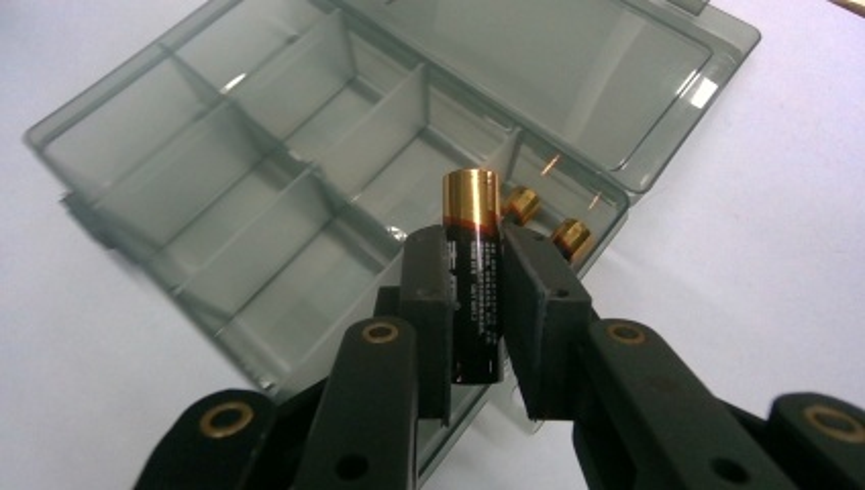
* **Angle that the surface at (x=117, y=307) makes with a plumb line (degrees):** 90 degrees
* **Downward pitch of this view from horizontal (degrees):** 70 degrees
